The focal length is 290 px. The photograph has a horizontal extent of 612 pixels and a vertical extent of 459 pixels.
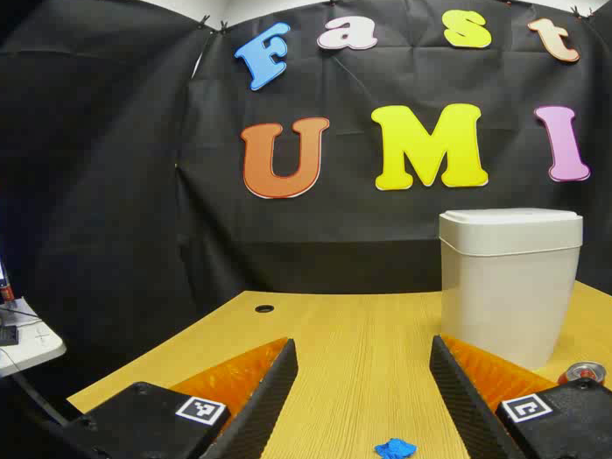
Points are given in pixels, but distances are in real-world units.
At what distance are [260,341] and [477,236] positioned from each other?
1.505ft

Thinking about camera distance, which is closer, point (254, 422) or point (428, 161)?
point (254, 422)

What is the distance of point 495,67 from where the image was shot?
64.7 cm

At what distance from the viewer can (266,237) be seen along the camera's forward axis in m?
0.841

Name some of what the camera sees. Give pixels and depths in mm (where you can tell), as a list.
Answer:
- small blue crumpled paper (395,451)
- white bin (510,282): 271 mm
- wooden desk (336,342): 500 mm

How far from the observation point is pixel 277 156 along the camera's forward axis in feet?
2.759

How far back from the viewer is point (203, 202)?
877mm

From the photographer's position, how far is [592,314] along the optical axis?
339 millimetres

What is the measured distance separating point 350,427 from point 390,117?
85.3cm

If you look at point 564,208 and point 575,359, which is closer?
point 575,359

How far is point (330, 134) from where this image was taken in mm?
810

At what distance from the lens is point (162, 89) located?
0.801 meters

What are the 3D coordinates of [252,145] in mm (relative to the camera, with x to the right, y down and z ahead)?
(-182, -300, 858)

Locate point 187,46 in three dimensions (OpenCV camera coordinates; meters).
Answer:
(-0.558, -0.840, 0.859)

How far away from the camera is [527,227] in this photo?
0.823 feet

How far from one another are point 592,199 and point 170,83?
1529 millimetres

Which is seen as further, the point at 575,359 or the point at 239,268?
the point at 239,268

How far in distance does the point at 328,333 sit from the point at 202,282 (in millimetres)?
537
